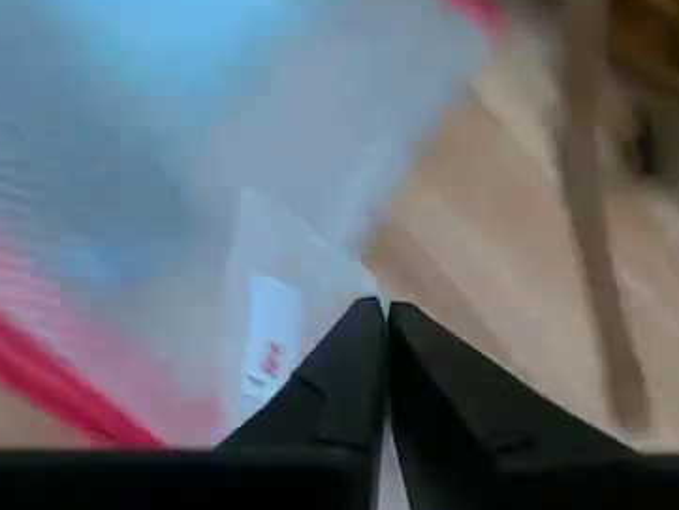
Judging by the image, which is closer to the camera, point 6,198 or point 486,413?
point 486,413

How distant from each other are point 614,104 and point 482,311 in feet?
0.373

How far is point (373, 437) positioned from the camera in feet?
0.213

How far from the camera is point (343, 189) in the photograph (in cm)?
22.7

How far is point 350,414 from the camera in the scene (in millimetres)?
66

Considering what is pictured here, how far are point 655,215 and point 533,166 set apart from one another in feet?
0.211

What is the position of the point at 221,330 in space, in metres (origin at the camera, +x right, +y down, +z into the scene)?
(-0.039, 0.025, 0.203)

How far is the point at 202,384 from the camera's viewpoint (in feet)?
0.652

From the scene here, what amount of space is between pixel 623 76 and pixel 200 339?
0.217m

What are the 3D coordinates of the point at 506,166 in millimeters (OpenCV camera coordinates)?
(70, -37, 256)

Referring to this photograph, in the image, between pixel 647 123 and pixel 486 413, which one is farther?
pixel 647 123

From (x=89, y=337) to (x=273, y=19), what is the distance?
131 mm

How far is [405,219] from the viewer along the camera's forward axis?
0.772ft

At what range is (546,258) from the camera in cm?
25.1

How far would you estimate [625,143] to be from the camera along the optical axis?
0.273 metres

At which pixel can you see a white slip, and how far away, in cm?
(266,347), 20.7 cm

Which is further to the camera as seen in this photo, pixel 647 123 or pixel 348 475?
pixel 647 123

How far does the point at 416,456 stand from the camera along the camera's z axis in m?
0.084
